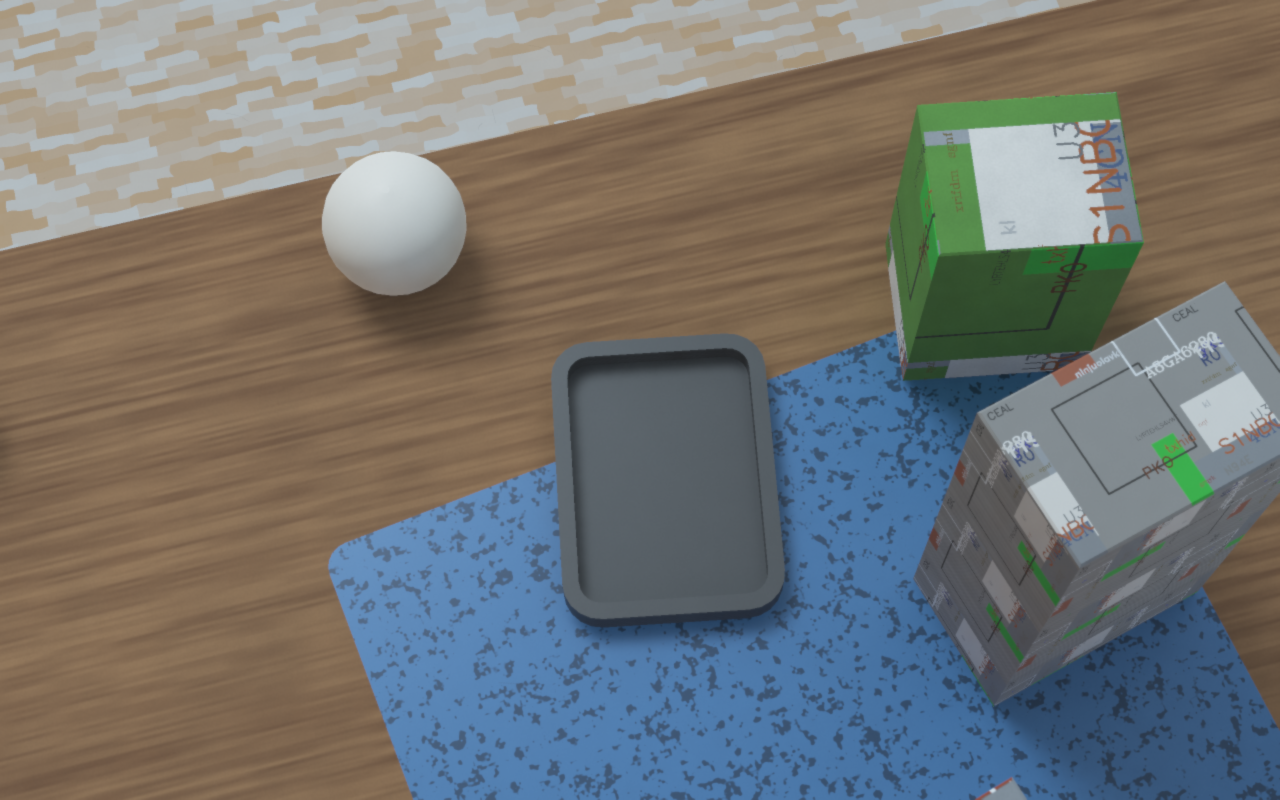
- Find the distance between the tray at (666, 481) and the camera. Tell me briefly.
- Roughly 80.6cm from the viewpoint.
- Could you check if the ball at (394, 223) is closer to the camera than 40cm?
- No.
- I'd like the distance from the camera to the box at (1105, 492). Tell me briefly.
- It's about 62.4cm away.
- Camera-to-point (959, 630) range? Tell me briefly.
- It's about 76.7cm away.
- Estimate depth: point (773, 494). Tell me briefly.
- That's 79.5cm.
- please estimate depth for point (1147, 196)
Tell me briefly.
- Somewhere near 85.5cm.
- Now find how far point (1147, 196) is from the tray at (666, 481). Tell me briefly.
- Around 23.5cm, point to point.
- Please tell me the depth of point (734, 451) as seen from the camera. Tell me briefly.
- The camera is 81.1cm from point (734, 451).
